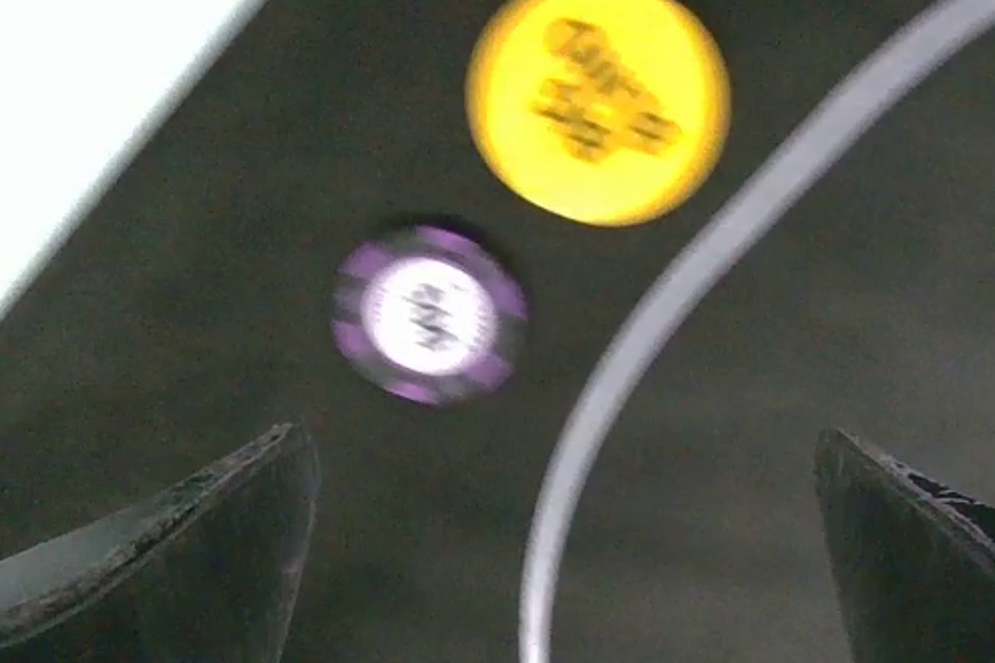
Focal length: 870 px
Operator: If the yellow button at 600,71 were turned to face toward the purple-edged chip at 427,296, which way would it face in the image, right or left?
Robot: Left
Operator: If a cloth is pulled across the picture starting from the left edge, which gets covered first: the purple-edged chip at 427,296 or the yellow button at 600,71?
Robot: The purple-edged chip
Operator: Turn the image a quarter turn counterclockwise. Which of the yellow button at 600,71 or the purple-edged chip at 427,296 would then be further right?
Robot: The purple-edged chip
